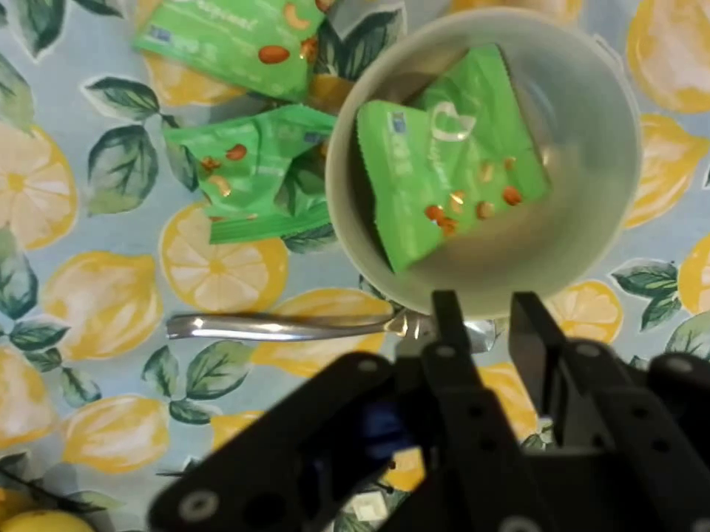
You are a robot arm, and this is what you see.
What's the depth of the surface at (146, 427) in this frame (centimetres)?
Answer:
I'd say 39.0 centimetres.
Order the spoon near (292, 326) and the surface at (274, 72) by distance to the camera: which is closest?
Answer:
The nearer one is the surface at (274, 72).
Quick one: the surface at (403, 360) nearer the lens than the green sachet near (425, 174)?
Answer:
Yes
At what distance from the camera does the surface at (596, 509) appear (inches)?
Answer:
Somewhere near 3.2 inches.
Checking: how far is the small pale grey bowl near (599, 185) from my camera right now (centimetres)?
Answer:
Somewhere near 26.1 centimetres.
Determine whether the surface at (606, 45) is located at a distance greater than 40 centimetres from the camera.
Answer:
No
